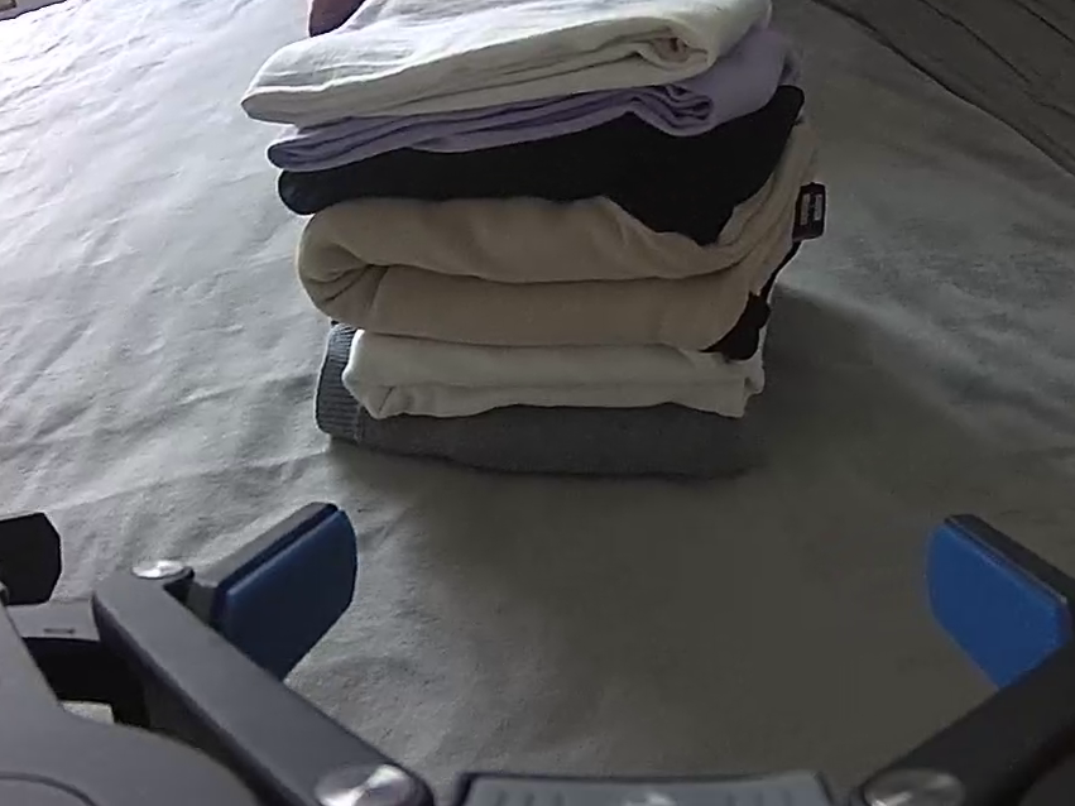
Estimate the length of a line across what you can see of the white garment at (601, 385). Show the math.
True span ≈ 17.4 cm
Edges: (344, 372), (755, 393)
Apparent span = sqrt((755 - 344)^2 + (393 - 372)^2) = 412 px
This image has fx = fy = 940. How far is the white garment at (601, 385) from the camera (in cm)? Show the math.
Depth = focal length * true span / apparent span = 940 * 17.4 / 412 = 39.7 cm
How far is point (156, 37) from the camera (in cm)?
97.5
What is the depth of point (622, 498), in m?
0.385
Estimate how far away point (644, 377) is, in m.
0.356
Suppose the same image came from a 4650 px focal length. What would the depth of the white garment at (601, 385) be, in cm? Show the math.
Depth = focal length * true span / apparent span = 4650 * 17.4 / 412 = 196.4 cm
